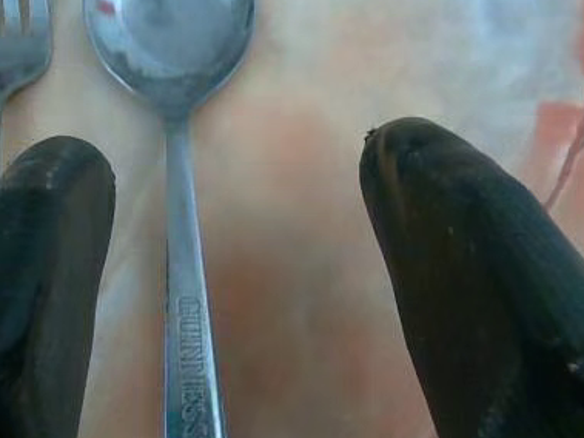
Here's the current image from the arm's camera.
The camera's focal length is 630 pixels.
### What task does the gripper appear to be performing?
The gripper appears to be positioning its open fingers around a spoon in order to pick it up.

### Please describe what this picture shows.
The picture shows two dark gripper fingers on either side of a metal spoon with raised lettering on its handle, with part of a fork at the upper left, on a pale surface with blurred reddish patches.

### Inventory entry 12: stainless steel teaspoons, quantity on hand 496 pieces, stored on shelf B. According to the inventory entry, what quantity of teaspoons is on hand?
496 pieces.

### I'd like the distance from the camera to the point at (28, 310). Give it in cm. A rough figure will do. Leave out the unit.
6

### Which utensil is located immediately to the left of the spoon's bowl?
A fork.

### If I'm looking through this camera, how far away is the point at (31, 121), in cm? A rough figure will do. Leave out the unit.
14

